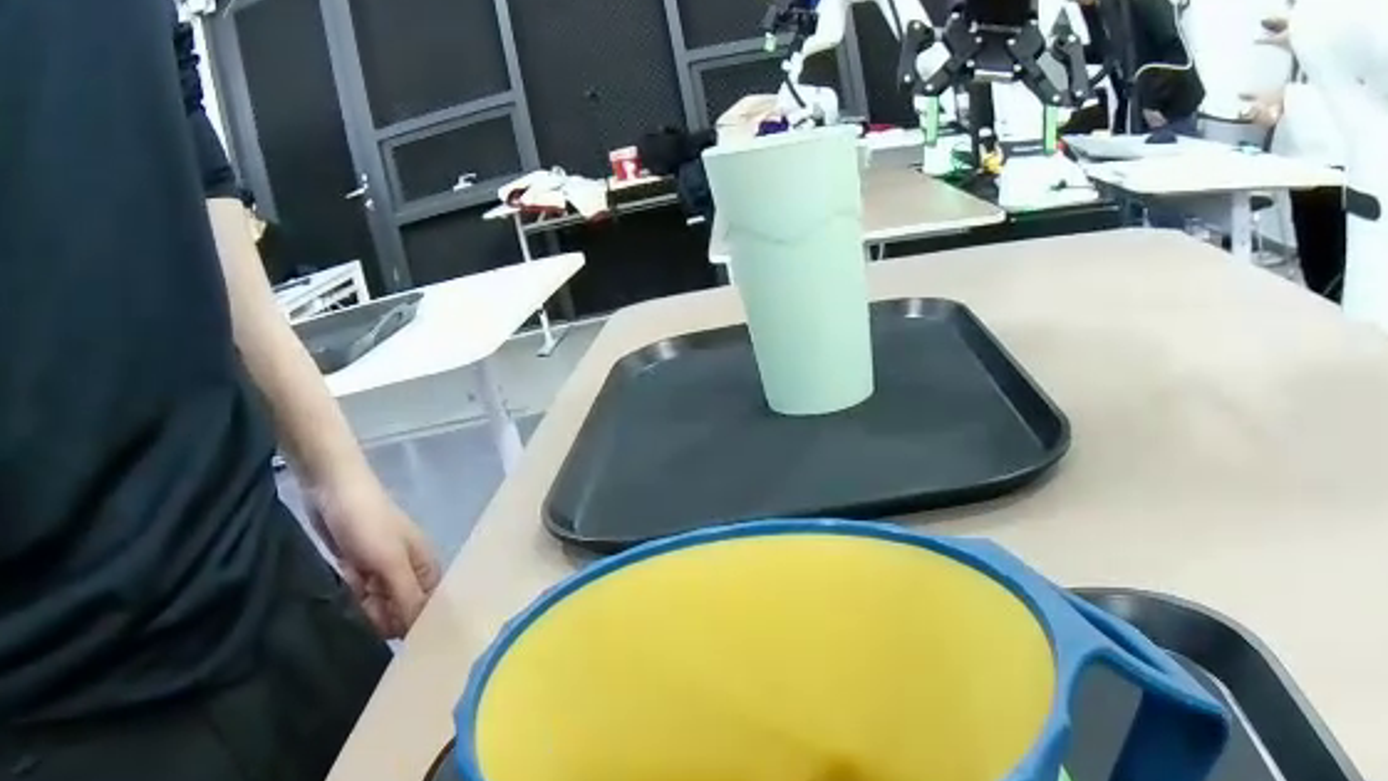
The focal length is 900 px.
Operator: Quick check: the tumbler at [794, 269] wider than 3 centimetres?
Robot: Yes
Operator: Estimate how far from the lens the tumbler at [794, 269] is.
Robot: Around 47.8 centimetres
